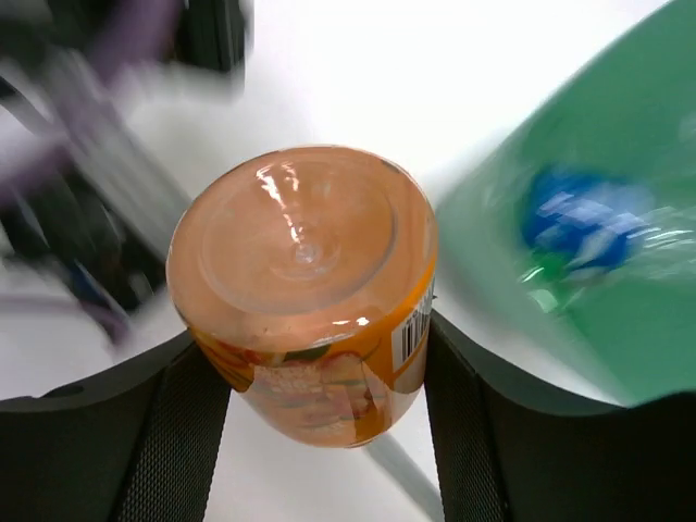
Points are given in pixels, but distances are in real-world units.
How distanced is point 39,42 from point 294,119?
36.0 cm

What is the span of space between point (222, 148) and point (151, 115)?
9.5cm

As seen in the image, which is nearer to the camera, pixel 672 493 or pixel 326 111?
pixel 672 493

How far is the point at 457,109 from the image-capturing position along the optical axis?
1.588 feet

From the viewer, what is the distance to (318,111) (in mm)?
493

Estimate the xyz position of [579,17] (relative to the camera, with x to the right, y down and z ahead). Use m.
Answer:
(0.262, -0.283, 0.478)

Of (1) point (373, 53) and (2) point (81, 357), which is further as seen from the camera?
(1) point (373, 53)

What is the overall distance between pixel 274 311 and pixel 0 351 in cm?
48.5

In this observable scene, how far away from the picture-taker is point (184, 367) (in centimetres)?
9.1

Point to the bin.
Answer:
(642, 143)

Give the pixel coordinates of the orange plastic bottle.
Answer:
[306,277]

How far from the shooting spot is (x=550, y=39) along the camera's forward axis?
0.479 metres

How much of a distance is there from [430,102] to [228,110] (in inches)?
9.20

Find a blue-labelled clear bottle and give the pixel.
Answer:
(582,228)

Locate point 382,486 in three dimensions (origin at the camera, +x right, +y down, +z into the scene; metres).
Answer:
(0.030, 0.196, 0.379)

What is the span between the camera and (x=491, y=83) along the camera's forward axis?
1.581 feet

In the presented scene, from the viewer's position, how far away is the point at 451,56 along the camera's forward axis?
485 mm

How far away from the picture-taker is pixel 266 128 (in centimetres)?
49.6

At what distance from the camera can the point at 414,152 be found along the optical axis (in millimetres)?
487
